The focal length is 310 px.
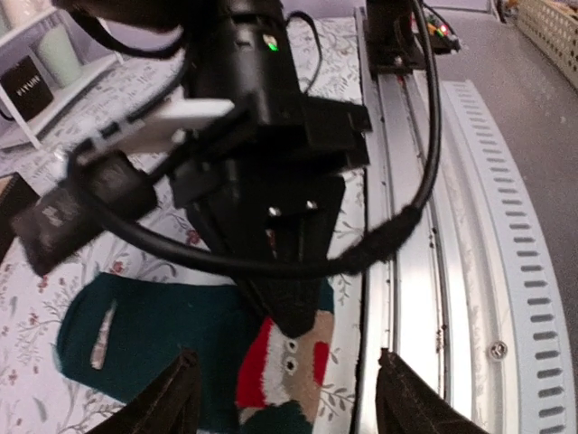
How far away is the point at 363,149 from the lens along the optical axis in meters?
0.134

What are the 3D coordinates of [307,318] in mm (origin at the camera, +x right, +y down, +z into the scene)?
(10, 51, 142)

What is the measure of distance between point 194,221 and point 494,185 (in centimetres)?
20.8

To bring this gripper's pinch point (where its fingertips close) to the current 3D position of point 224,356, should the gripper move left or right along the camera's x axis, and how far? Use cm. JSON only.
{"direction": "left", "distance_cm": 3.4}

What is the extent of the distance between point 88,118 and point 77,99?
179mm

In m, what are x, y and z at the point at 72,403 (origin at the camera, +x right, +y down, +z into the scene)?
(-0.148, 0.132, 0.149)

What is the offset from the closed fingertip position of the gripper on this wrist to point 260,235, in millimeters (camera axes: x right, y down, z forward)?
(-11, -43, 28)

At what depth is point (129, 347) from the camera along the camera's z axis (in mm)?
169

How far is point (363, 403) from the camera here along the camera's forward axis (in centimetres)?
13.2

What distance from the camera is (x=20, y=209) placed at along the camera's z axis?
284mm

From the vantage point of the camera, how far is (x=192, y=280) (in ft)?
0.648

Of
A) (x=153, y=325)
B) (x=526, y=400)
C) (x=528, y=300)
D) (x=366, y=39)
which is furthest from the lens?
(x=366, y=39)

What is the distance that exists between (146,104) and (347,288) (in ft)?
0.466

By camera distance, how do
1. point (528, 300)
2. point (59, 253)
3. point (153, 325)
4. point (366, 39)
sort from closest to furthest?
point (59, 253)
point (528, 300)
point (153, 325)
point (366, 39)

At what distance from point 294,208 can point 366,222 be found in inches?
3.41

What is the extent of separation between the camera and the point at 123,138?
95 mm

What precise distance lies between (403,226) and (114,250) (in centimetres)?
23.1

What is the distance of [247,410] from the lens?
11.1 cm

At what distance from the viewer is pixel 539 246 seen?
0.513ft

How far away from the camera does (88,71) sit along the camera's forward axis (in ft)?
1.740

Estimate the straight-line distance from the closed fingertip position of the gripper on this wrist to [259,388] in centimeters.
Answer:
3.6

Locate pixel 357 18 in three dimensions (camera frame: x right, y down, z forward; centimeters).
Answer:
(12.6, -34.4, 46.2)

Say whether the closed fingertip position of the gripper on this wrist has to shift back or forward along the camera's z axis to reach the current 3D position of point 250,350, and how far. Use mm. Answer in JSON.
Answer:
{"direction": "forward", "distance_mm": 41}

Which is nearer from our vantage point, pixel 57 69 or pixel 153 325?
pixel 153 325

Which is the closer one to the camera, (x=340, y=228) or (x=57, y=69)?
(x=340, y=228)

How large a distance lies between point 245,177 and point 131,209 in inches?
1.75
